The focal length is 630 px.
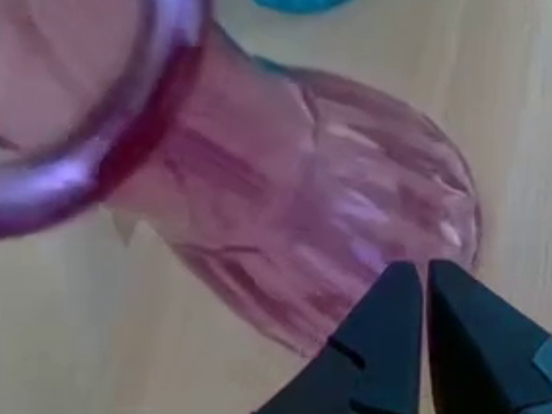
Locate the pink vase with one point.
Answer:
[212, 160]

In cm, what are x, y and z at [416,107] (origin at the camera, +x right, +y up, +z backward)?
(4.3, 3.0, -18.9)

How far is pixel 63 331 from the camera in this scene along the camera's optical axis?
26.8 centimetres

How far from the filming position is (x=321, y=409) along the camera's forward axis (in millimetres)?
60

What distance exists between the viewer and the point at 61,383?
264mm

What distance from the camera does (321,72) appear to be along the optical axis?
199mm

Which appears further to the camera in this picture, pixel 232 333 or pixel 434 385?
pixel 232 333

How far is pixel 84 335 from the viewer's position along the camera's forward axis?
0.264 m

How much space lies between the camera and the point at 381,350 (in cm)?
7.1

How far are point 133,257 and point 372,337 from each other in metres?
0.149

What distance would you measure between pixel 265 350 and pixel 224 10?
0.370ft

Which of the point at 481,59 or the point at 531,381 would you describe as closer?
the point at 531,381

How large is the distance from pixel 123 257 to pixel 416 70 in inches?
5.56

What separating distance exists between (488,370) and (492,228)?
11.8cm

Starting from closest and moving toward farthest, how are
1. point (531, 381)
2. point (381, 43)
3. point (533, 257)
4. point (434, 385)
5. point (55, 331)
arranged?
point (531, 381) → point (434, 385) → point (533, 257) → point (381, 43) → point (55, 331)

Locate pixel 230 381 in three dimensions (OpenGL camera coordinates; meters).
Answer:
(-0.013, -0.052, -0.195)

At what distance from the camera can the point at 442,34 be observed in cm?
19.0

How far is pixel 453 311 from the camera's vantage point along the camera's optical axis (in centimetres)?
8.1
